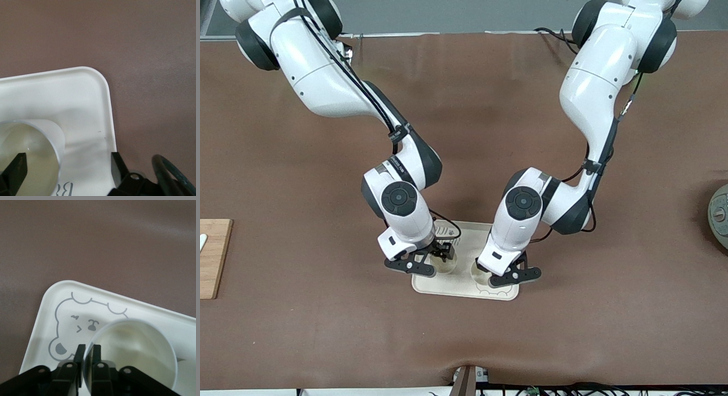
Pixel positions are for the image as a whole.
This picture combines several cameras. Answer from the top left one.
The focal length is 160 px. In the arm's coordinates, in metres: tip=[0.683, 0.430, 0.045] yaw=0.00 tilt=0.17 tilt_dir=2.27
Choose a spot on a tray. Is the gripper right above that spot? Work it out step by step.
Tray: at (82, 94)
Where the gripper would land: (68, 156)
Error right in the image ≈ 0.011 m
Error up in the image ≈ 0.066 m
Image right, in the arm's axes = (cos(yaw), sin(yaw)) = (cos(0.00), sin(0.00)) = (1.000, 0.000)
Image up, in the arm's axes = (-sin(yaw), cos(yaw)) = (0.000, 1.000)
Move = error right × image right + error up × image up = 0.011 × (1.000, 0.000) + 0.066 × (0.000, 1.000) = (0.011, 0.066) m
Goal = tip + move = (0.683, 0.430) + (0.011, 0.066) = (0.694, 0.496) m
Length of the move = √(0.011² + 0.066²) = 0.067 m
Lined up (within 0.02 m)? 0.067 ≥ 0.02, so no
